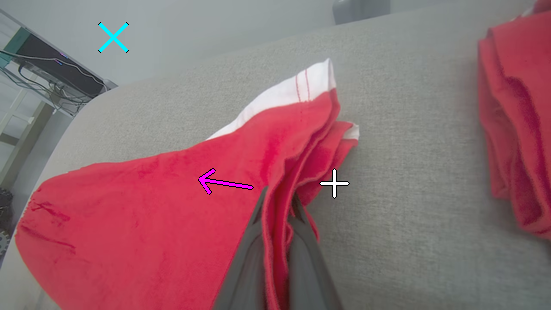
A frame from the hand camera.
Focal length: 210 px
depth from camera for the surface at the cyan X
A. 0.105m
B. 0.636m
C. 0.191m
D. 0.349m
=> B
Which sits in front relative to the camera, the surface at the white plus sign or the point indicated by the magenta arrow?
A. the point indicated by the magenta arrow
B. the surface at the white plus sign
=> B
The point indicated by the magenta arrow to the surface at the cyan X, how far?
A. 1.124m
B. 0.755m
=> B
